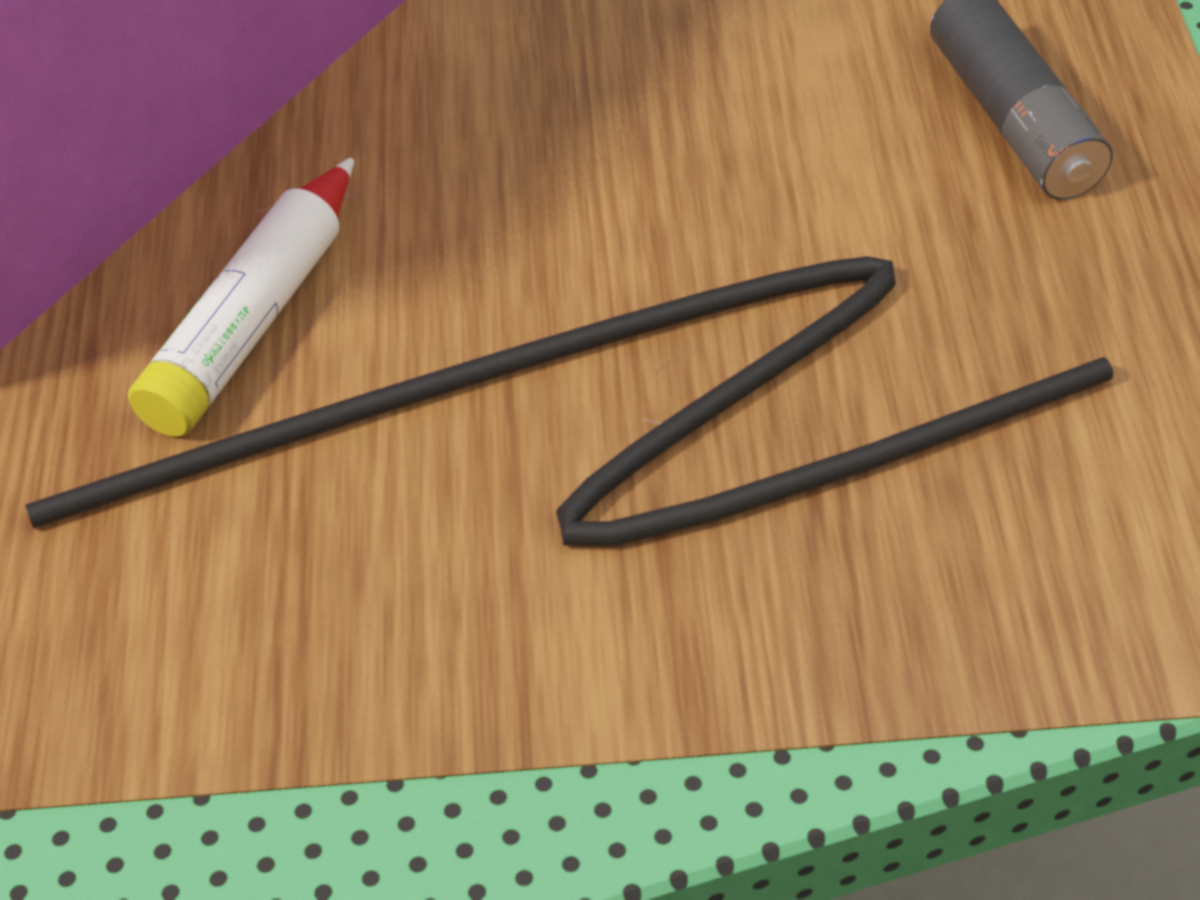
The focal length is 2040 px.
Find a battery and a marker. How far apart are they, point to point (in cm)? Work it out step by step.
Battery: pixel (1022, 96), depth: about 54.7 cm
Marker: pixel (240, 305), depth: about 51.3 cm
Gap across the image: about 21.2 cm
Depth gap = 54.7 - 51.3 = 3.4 cm
Straight-line distance = sqrt(gap across the image^2 + depth gap^2) = sqrt(21.2^2 + 3.4^2) = 21.5 cm
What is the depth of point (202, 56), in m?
0.548
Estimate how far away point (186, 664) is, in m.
0.462
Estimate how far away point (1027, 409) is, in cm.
49.7
